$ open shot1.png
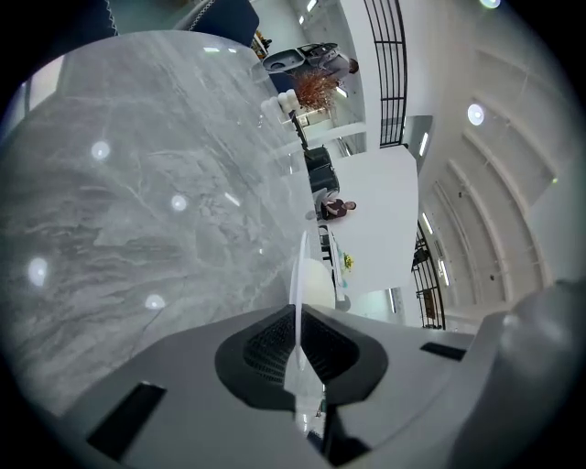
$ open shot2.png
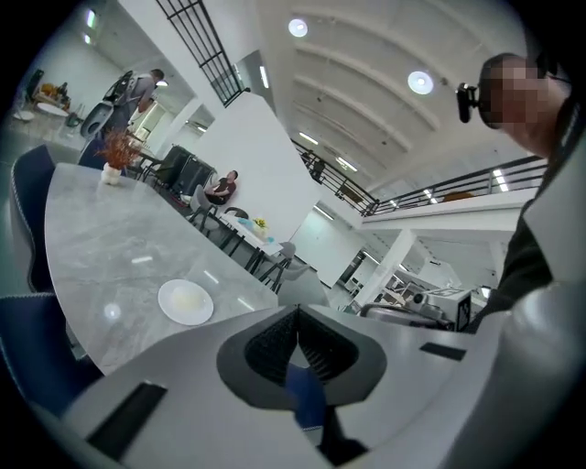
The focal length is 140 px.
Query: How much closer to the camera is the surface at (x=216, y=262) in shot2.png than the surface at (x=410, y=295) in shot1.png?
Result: 2.703 metres.
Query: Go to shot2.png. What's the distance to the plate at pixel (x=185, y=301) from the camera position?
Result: About 0.300 metres.
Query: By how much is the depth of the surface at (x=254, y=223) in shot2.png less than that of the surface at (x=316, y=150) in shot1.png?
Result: 1.587 metres.
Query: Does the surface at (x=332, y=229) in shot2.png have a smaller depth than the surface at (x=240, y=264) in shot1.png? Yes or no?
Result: No.
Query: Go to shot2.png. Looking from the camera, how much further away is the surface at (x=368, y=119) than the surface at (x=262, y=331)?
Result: About 3.764 metres.
